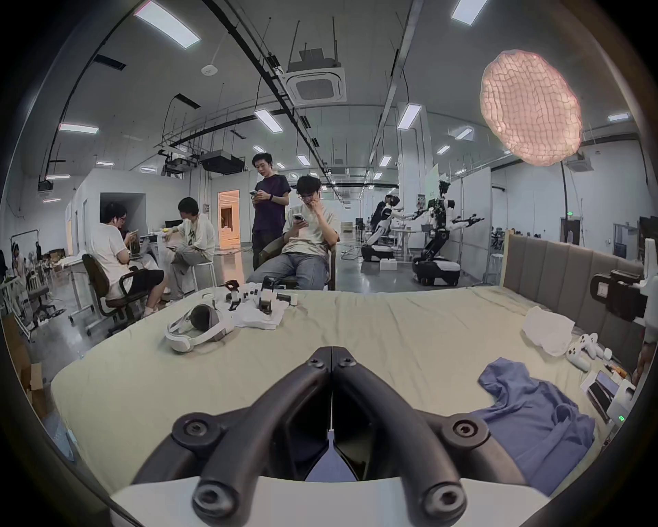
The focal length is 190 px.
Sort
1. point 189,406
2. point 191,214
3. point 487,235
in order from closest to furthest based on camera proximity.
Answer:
point 189,406
point 191,214
point 487,235

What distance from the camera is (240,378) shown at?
40.1 centimetres

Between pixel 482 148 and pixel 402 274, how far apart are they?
282.86 inches

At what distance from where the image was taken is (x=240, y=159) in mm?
6243

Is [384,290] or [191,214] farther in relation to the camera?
[384,290]

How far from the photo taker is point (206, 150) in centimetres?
544.8

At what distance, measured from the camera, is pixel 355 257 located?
15.458 ft

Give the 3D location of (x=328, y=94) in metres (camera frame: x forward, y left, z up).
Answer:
(2.615, 0.015, 3.024)

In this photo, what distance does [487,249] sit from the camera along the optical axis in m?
2.213

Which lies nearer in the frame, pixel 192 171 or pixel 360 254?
pixel 360 254

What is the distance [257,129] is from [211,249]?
5.900 m

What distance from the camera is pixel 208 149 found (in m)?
5.463

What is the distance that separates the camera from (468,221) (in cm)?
220.5

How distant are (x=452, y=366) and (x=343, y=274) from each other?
296.1 cm

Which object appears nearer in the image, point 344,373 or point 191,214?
point 344,373

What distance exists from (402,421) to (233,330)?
0.715 m

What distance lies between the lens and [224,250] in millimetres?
6027

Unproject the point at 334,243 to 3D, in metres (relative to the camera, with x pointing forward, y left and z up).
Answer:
(1.556, -0.037, 0.166)

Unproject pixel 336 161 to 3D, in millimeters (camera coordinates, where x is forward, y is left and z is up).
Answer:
(7702, -291, 4438)

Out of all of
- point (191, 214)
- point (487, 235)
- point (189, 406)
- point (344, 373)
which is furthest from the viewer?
point (487, 235)

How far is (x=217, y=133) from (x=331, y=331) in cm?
781.6

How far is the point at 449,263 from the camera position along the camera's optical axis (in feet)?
7.993

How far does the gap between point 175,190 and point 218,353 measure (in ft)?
25.557
